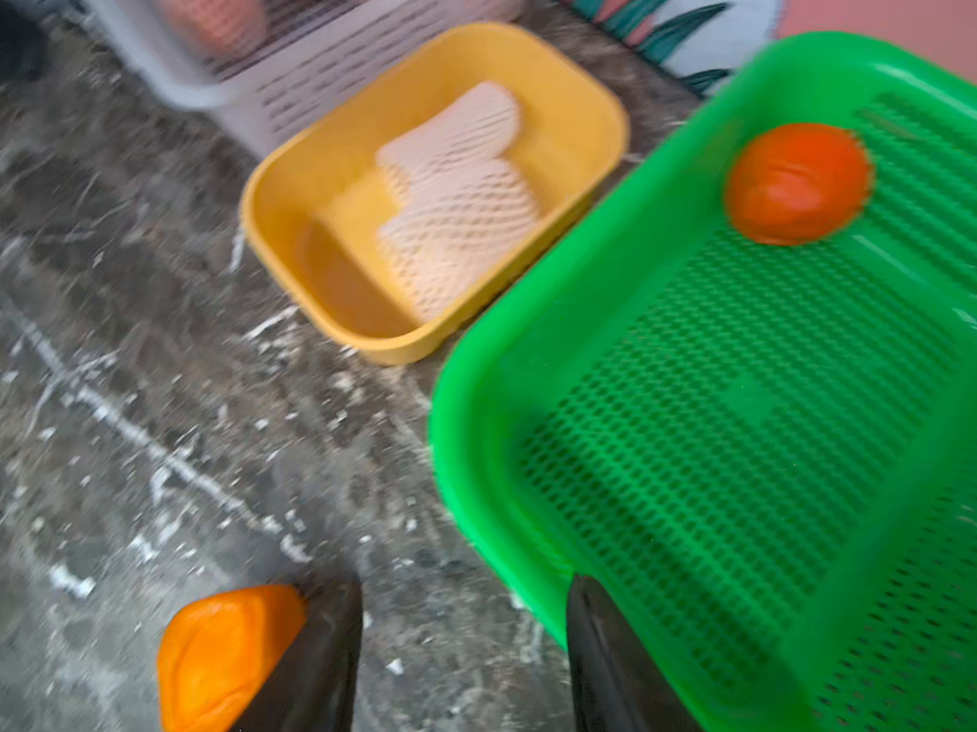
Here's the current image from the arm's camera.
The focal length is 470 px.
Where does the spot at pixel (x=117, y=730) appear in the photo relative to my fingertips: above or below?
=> Below
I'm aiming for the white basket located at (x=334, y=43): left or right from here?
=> left
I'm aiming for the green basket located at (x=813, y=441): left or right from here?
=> right
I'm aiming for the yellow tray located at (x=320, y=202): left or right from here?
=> left
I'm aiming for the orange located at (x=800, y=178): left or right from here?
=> right
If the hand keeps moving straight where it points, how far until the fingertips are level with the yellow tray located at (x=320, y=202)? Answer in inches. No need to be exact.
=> 12
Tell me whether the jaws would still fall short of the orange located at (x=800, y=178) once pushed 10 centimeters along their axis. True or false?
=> True
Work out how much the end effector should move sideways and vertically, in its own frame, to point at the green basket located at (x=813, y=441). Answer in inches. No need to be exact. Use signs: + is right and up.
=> [9, -4]
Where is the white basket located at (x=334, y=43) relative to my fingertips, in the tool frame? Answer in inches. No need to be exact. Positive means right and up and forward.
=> [-3, 4, 11]
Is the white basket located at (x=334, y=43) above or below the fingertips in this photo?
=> Above
